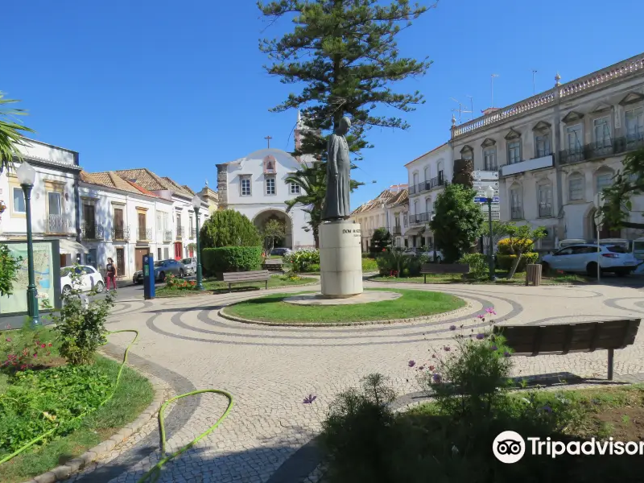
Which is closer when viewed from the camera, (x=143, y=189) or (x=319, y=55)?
(x=319, y=55)

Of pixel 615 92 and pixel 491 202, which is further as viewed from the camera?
pixel 615 92

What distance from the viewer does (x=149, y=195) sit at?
37480 mm

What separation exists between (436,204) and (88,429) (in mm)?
20755

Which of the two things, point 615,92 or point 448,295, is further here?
point 615,92

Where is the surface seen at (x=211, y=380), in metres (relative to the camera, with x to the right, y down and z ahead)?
(-1.44, 1.80, 6.09)

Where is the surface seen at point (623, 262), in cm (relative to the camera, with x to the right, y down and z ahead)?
(1190, 84, 1891)

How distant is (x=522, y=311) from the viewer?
1070 cm

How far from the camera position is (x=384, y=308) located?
34.6 ft

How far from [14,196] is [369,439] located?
25897 mm

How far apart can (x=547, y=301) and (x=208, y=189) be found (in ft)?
172

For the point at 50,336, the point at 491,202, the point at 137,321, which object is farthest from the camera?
the point at 491,202

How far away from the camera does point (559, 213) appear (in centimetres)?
3044

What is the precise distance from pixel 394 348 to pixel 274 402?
289 centimetres

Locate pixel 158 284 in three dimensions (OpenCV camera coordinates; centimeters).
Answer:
(-922, 242, 2636)

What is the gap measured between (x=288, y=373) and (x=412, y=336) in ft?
9.37

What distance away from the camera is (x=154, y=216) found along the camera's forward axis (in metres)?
37.8

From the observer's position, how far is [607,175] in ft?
91.0

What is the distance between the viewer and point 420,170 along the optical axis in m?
47.1

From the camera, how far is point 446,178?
1609 inches

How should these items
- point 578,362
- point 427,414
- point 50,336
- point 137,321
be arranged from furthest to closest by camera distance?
point 137,321 → point 50,336 → point 578,362 → point 427,414

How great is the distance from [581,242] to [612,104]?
395 inches

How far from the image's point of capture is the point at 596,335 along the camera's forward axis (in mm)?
5245
